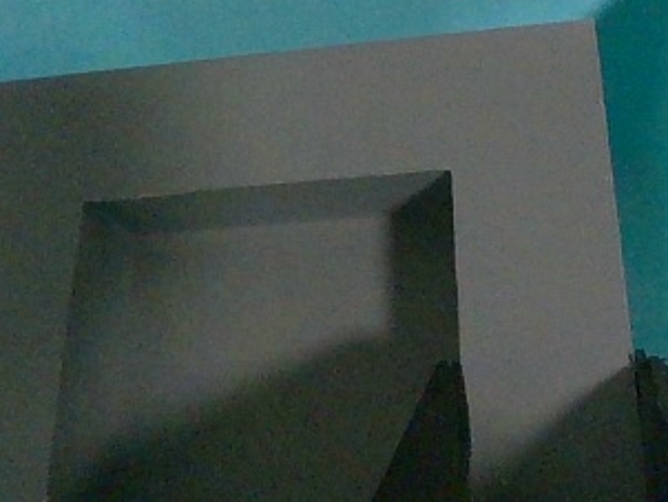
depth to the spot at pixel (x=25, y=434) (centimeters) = 10
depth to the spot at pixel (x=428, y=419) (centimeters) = 9
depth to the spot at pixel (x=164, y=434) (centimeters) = 11
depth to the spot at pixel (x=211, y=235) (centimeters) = 12
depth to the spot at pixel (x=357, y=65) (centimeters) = 11
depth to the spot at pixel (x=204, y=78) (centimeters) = 11
